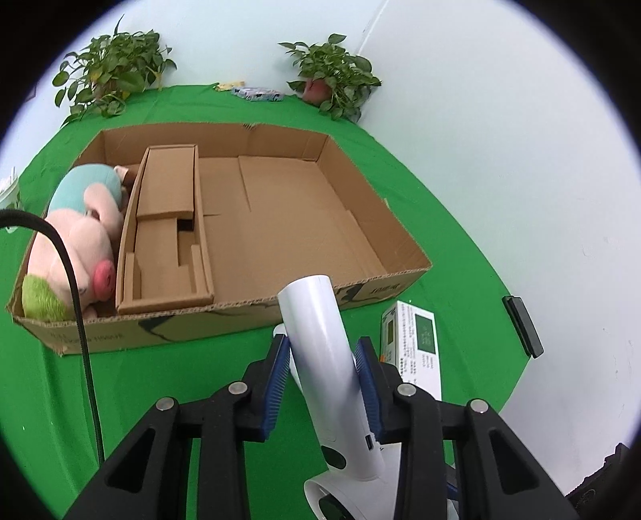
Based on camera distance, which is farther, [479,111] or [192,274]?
[479,111]

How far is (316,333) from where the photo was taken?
108 millimetres

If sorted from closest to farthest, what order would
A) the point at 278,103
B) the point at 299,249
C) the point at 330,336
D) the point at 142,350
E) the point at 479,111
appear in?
the point at 330,336 → the point at 142,350 → the point at 299,249 → the point at 479,111 → the point at 278,103

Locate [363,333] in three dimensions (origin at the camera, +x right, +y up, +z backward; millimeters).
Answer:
(48, -63, -276)

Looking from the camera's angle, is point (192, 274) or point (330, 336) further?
point (192, 274)

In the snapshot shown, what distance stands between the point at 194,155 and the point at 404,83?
0.835 meters

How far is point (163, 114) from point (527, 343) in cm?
107.9

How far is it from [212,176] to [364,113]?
33.19 inches

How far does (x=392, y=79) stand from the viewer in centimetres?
69.9

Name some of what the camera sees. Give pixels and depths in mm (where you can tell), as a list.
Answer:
- cardboard insert [168, 224]: 221 mm
- green cloth [168, 384]: 169 mm
- plush pig [84, 240]
- printed carton [417, 345]: 245 mm
- dark phone-like slab [523, 325]: 416 mm
- cardboard box [248, 311]: 189 mm

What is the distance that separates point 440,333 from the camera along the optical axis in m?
0.328

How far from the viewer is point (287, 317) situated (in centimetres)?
11.6

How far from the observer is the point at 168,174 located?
239 millimetres

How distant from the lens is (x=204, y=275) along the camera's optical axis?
0.588 ft

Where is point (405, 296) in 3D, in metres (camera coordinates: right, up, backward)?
(0.122, -0.026, -0.346)

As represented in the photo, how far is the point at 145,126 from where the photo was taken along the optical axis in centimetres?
26.2

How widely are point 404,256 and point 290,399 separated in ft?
0.738

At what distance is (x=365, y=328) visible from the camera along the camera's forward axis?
28.1cm
